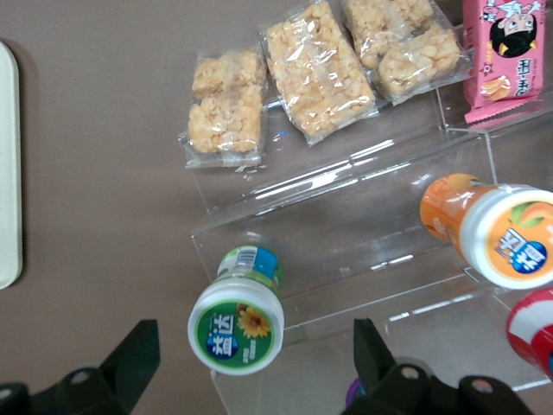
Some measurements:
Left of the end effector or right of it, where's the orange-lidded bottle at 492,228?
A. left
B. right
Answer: B.
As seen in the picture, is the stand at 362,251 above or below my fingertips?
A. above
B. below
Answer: A.
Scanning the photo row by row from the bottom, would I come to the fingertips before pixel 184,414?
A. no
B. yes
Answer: A.
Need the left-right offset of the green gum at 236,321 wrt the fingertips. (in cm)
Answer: Left by 1.5 centimeters.
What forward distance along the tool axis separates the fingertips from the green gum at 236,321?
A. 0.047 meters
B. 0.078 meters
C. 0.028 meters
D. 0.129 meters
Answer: C.
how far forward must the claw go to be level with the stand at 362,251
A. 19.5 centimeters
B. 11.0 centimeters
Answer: A.
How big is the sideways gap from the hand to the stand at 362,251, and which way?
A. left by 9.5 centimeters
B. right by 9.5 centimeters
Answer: B.
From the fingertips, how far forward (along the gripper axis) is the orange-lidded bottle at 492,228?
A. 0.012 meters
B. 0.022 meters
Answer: B.
